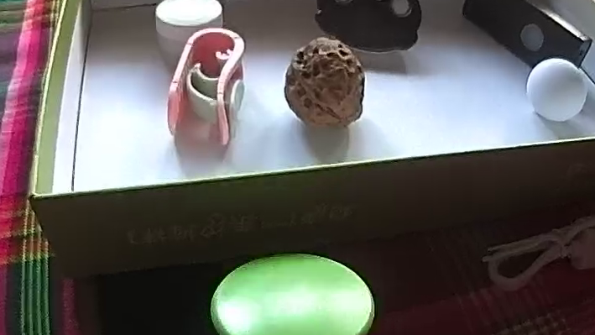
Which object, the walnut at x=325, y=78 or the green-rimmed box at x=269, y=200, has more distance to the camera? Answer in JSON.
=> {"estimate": "walnut"}
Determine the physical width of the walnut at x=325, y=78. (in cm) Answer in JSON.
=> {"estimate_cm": 2.6}
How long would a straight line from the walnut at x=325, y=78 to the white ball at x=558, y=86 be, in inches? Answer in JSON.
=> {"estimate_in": 4.0}
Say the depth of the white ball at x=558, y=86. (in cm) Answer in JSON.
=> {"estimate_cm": 19.0}
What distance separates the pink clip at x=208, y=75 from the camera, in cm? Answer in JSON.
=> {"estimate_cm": 18.4}
